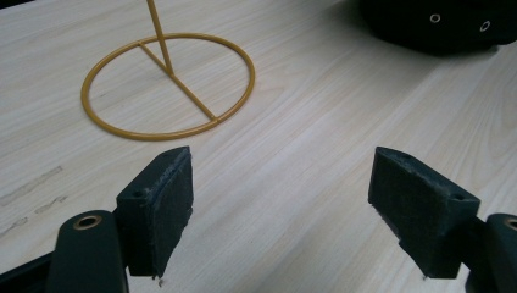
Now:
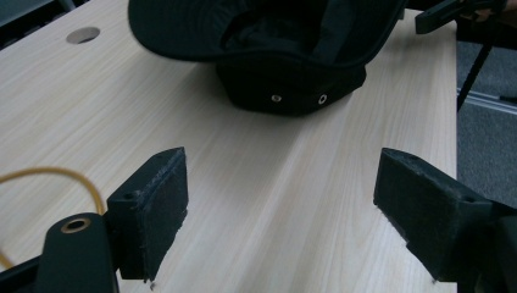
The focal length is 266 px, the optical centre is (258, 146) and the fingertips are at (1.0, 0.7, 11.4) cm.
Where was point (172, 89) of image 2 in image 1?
[311, 15]
